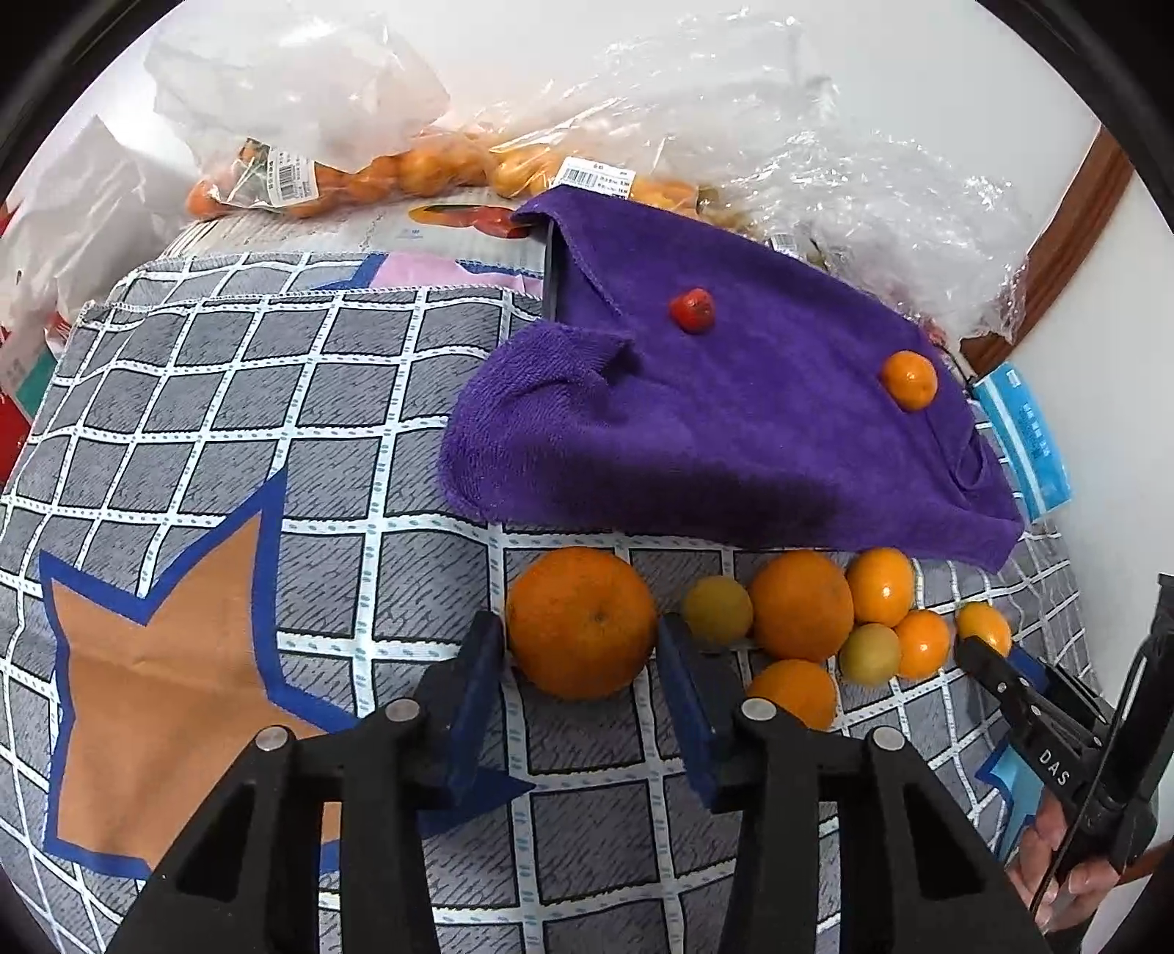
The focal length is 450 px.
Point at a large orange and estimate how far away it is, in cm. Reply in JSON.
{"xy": [580, 614], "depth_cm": 10.5}
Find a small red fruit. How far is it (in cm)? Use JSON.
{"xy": [690, 310], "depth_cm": 20.7}
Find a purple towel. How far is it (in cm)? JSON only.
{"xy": [756, 432], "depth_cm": 19.3}
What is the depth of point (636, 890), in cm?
9.2
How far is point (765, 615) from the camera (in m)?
0.14
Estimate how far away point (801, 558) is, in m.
0.14
